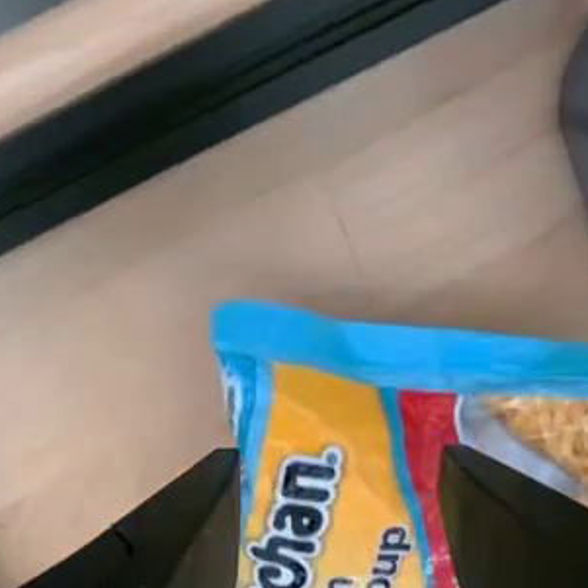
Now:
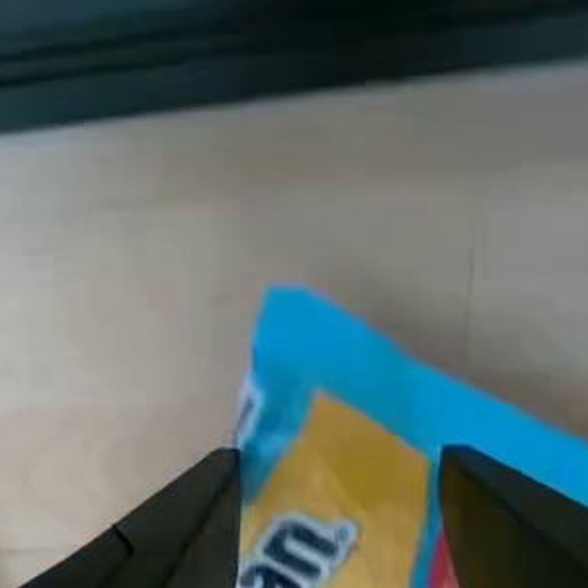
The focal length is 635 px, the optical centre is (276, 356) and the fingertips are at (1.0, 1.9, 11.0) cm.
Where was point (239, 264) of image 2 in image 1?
[186, 297]
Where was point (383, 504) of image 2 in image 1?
[356, 427]
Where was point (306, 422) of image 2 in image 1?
[276, 386]
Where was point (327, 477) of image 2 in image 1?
[306, 420]
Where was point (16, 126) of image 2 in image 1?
out of view
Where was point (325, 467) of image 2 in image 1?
[303, 414]
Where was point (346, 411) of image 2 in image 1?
[302, 370]
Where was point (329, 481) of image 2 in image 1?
[309, 422]
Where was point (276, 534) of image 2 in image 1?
[286, 477]
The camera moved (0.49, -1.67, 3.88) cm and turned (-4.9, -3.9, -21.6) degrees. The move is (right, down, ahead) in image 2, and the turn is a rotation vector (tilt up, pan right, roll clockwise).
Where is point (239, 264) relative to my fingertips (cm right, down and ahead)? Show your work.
Match in image 1: (186, 297)
Lens distortion: small
Corrected for the turn = (186, 297) rotated by (4.9, 3.9, 21.6) degrees = (266, 222)
Disparity in y = 222 - 264 = -42 px
Pixels from centre = 222 - 356 = -134 px
Depth = (focal length · move down - pixels from centre · move ahead) / disparity = (635 · (-1.67) - (-134) · 3.88) / (-42) = (-1060.45 - (-519.92)) / (-42) = -540.53 / (-42) = 12.9 cm
Right of the camera = (x - centre x) · depth / focal length = (239 - 276) · 12.9 / 635 = -0.8 cm
Down from the camera = (y - centre y) · depth / focal length = (264 - 356) · 12.9 / 635 = -1.9 cm
Offset = (right, down, depth) - fingertips = (-0.8, -1.9, 12.9) - (1.0, 1.9, 11.0) = (-1.8, -3.8, 1.9) cm
Between the fingers? no
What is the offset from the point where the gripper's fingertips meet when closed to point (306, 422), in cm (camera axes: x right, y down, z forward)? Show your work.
Match in image 1: (276, 386)
Lens distortion: small
Corrected for the turn = (276, 386) rotated by (4.9, 3.9, 21.6) degrees = (317, 339)
Disparity in y = 339 - 422 = -83 px
Pixels from centre = 339 - 356 = -17 px
Depth = (focal length · move down - pixels from centre · move ahead) / disparity = (635 · (-1.67) - (-17) · 3.88) / (-83) = (-1060.45 - (-65.96)) / (-83) = -994.49 / (-83) = 12.0 cm
Right of the camera = (x - centre x) · depth / focal length = (306 - 276) · 12.0 / 635 = 0.6 cm
Down from the camera = (y - centre y) · depth / focal length = (422 - 356) · 12.0 / 635 = 1.2 cm
Offset = (right, down, depth) - fingertips = (0.6, 1.2, 12.0) - (1.0, 1.9, 11.0) = (-0.4, -0.7, 1.0) cm
Between the fingers? maybe
